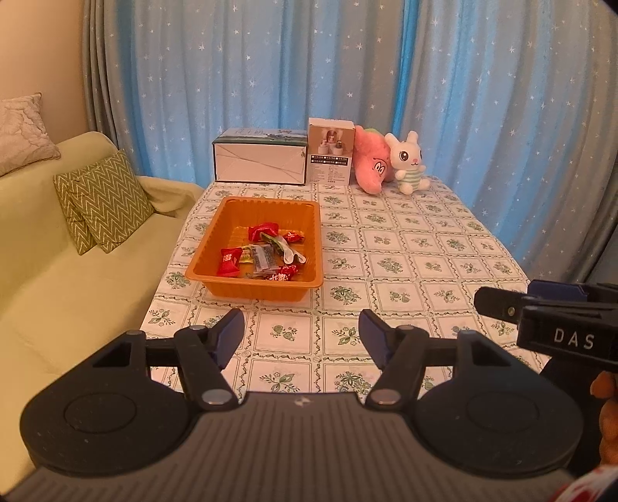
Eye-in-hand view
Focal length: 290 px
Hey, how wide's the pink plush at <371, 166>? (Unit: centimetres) Just about 11.8 centimetres.
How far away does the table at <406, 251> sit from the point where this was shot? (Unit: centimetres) Around 61.6 centimetres.
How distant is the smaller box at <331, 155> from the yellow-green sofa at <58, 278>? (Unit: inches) About 46.5 inches, straight-line.
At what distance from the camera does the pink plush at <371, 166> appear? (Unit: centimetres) 83.4 centimetres.
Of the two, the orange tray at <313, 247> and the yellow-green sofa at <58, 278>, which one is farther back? The yellow-green sofa is more distant.
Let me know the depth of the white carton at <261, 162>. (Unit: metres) Depth: 0.816 metres.
